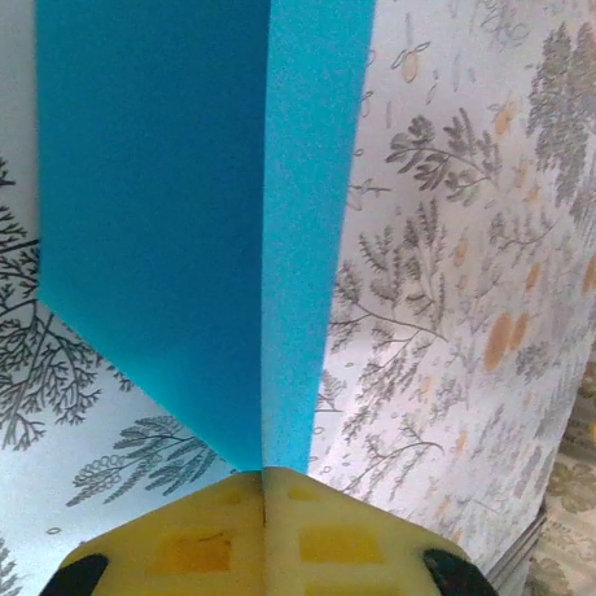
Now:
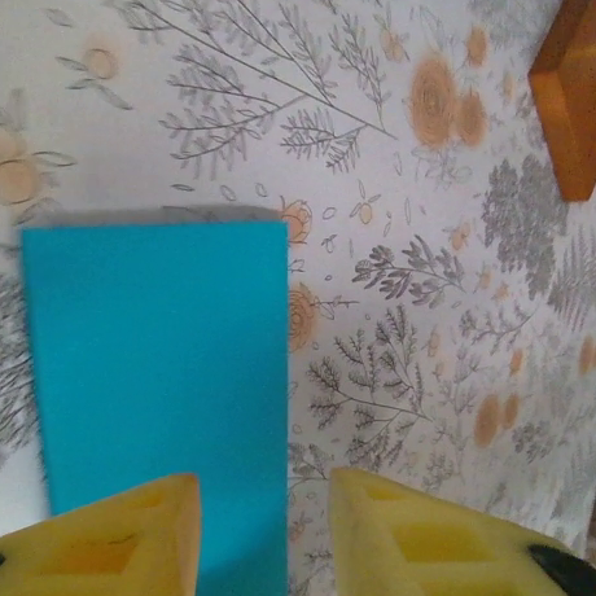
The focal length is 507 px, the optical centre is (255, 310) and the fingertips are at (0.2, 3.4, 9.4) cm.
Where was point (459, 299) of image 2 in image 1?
[492, 199]
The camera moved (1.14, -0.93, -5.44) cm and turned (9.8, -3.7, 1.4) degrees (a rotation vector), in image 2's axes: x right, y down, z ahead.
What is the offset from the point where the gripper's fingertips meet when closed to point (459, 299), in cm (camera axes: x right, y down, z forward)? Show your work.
Same point in image 1: (492, 199)
Lens distortion: small
Corrected for the turn = (492, 199) rotated by (-9.8, 3.7, -1.4) degrees = (525, 279)
Shift in x = 525 - 459 = 66 px
Pixels from centre = 525 - 255 = 270 px
Depth = (focal length · move right - pixels from centre · move ahead) / shift = (507 · 1.14 - 270 · (-5.44)) / 66 = (577.98 - (-1468.8)) / 66 = 2046.78 / 66 = 31.0 cm
Right of the camera = (x - centre x) · depth / focal length = (459 - 255) · 31.0 / 507 = 12.5 cm
Down from the camera = (y - centre y) · depth / focal length = (299 - 310) · 31.0 / 507 = -0.7 cm
Offset = (right, down, depth) - fingertips = (12.5, -0.7, 31.0) - (0.2, 3.4, 9.4) = (12.3, -4.1, 21.6) cm
Between the fingers? no
